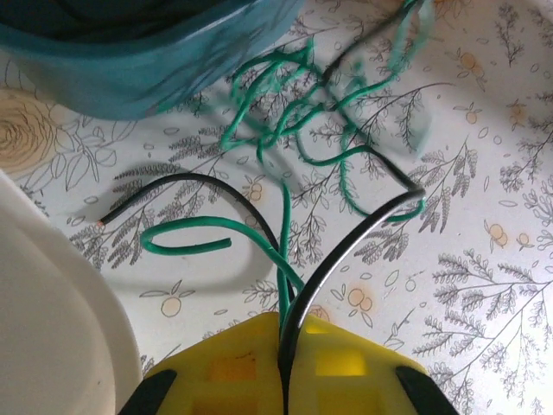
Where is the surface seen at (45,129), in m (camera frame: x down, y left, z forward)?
(-0.035, 0.103, 0.147)

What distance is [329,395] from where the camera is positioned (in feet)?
0.195

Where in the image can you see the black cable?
[363, 229]

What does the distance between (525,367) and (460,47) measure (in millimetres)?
201

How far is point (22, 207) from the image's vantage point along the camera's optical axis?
0.138m

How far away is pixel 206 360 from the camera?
6.9 centimetres

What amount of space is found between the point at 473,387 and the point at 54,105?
0.245 m

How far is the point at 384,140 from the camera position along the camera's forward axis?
192mm

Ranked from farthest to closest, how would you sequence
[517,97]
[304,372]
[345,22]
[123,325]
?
[517,97] > [345,22] > [123,325] > [304,372]

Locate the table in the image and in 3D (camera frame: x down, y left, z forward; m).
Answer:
[484, 285], at (0.044, -0.115, 0.187)

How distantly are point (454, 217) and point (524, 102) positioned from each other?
10.8 centimetres

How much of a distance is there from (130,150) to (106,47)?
0.216 feet

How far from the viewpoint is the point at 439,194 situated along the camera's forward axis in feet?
0.633

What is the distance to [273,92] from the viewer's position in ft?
0.592

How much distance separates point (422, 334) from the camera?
0.171m

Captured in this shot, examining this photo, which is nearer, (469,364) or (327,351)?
(327,351)

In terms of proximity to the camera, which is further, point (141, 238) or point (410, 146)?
point (410, 146)

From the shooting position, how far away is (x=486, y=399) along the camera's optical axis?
6.77 inches

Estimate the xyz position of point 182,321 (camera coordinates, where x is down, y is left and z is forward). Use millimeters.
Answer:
(49, 42, 144)
